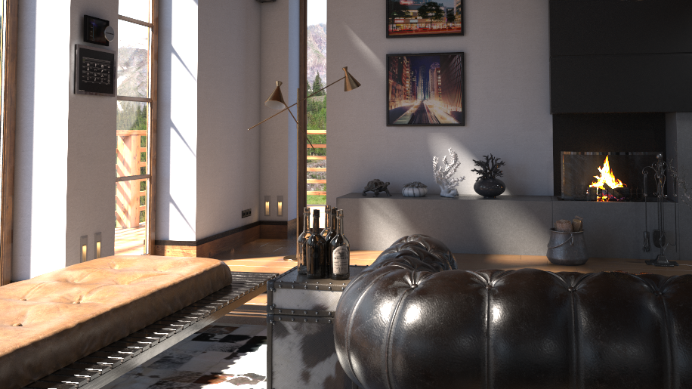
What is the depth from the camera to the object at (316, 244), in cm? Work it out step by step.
Opposite edges: (316, 209), (316, 278)
Real size across the view ≈ 29.6 cm
Size in pixels = 278 − 209 = 69 px
Focal length ≈ 670 px
Distance = focal length × real size / size in pixels = 670 × 29.6 / 69 = 287.4 cm
